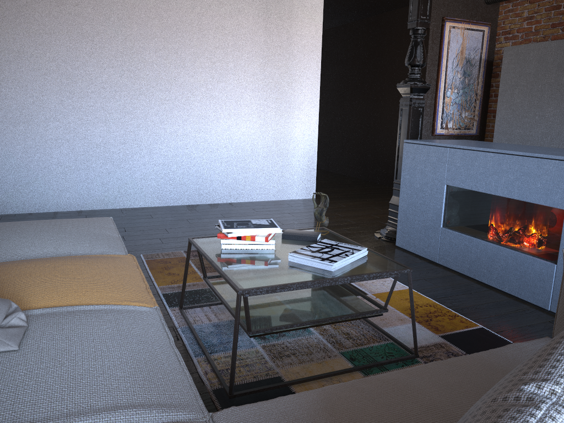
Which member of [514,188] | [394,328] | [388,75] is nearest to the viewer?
[394,328]

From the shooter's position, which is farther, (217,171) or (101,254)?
(217,171)

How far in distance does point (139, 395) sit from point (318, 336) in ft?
4.16

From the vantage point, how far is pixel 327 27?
8.28 m

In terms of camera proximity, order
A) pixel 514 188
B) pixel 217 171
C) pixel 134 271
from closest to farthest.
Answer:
pixel 134 271, pixel 514 188, pixel 217 171

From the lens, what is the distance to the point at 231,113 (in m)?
5.28

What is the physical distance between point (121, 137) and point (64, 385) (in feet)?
13.5

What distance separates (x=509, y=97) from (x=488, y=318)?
12.6 feet

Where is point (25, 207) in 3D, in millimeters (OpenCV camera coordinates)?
(-2449, -64, 4666)

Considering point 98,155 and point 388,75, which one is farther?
point 388,75

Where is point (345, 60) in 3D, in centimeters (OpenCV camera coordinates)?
(103, -249, 792)

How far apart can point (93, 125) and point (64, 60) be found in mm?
632

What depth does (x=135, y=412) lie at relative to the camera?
3.42 ft

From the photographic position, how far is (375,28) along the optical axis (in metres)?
7.11

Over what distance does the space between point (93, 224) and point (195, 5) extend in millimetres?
3046

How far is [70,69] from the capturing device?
458 centimetres

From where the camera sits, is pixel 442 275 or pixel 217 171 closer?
pixel 442 275

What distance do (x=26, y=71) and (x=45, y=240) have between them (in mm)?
2799

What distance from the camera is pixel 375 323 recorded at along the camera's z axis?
95.6 inches

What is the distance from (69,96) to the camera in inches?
182

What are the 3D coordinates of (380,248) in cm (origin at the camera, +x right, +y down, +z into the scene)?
(77, 26, 382)

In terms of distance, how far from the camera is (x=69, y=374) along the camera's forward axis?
3.74 feet

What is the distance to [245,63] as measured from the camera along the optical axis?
523 cm
